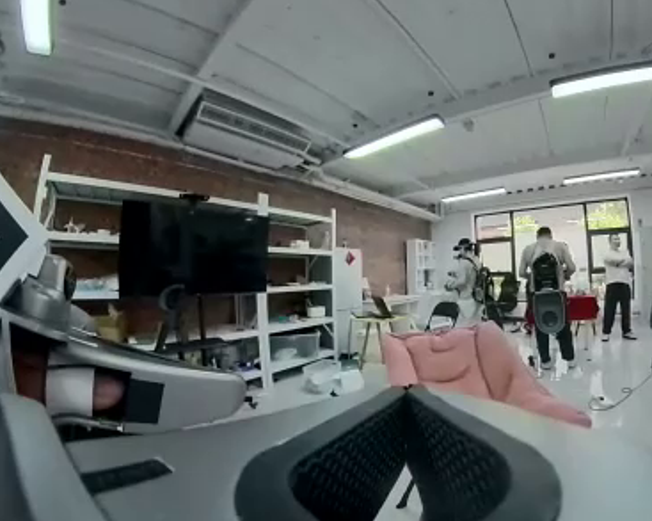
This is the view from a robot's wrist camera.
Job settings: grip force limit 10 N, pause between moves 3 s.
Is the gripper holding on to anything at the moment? Nothing that can be seen
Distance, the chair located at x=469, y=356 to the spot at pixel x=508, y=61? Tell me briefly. Best guess: 2.29 metres.
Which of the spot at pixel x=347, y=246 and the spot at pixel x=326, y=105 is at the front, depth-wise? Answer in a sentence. Pretty sure it's the spot at pixel x=326, y=105.
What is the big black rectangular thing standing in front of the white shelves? It is a large flat screen, like a TV or monitor, that appears to be switched off.
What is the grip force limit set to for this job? 10 N
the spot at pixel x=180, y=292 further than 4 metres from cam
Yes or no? no
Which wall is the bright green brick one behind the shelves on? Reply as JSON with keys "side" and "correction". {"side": "left", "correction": "The brick wall behind the shelves is reddish-brown, not bright green."}
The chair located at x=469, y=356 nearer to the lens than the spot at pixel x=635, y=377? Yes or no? yes
